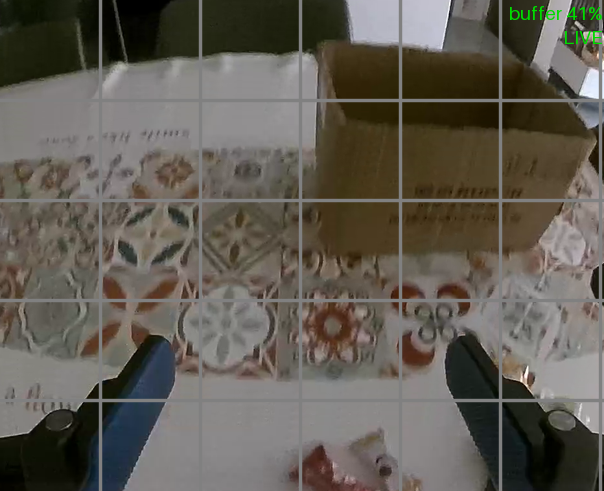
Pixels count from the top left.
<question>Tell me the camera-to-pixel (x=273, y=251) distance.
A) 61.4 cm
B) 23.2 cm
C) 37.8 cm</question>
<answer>C</answer>
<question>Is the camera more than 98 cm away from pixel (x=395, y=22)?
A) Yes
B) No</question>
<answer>A</answer>
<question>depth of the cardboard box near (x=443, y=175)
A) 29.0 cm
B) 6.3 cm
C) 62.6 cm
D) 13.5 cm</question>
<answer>A</answer>
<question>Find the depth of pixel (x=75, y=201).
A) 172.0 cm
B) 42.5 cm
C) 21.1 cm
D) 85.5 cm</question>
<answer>B</answer>
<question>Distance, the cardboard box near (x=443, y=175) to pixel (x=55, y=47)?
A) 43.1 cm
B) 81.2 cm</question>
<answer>B</answer>
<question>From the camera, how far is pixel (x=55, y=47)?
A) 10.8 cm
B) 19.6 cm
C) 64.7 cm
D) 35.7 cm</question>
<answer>C</answer>
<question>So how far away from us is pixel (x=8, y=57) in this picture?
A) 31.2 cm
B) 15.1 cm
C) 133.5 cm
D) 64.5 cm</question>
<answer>D</answer>
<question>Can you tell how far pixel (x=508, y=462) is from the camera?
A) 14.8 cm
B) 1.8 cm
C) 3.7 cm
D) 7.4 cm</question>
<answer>D</answer>
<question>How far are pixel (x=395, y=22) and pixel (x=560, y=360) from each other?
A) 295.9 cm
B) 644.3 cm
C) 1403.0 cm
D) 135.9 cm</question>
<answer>D</answer>
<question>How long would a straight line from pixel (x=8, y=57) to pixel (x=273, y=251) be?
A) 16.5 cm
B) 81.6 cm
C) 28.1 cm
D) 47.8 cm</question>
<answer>B</answer>
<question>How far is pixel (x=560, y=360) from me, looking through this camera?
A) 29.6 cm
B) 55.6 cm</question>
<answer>A</answer>
